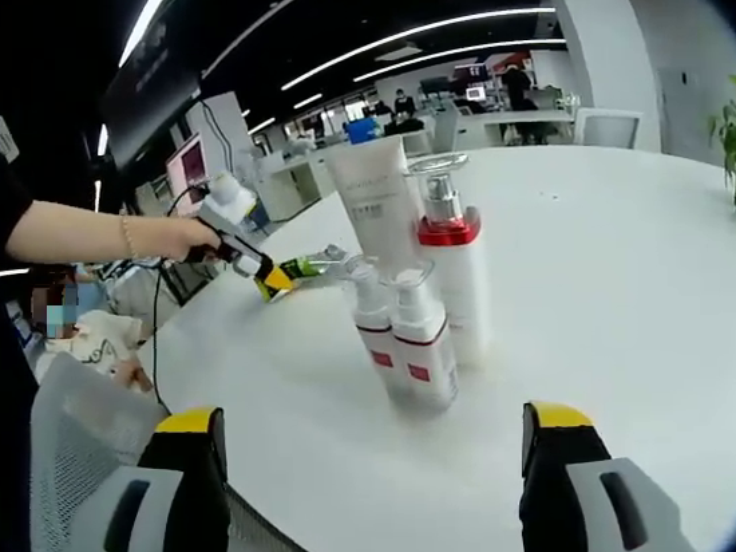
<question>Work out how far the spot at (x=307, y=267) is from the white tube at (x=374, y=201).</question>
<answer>They're about 267 mm apart.</answer>
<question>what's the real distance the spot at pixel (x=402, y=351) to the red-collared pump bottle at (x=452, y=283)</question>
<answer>Roughly 55 mm in a straight line.</answer>
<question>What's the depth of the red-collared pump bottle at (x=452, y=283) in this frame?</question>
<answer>Looks like 180 mm.</answer>
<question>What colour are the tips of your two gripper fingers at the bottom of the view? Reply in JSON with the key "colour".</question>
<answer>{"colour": "yellow"}</answer>
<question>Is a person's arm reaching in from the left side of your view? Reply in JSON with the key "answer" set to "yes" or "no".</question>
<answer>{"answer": "yes"}</answer>
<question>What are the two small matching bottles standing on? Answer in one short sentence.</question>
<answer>The two small matching bottles are standing on the table.</answer>
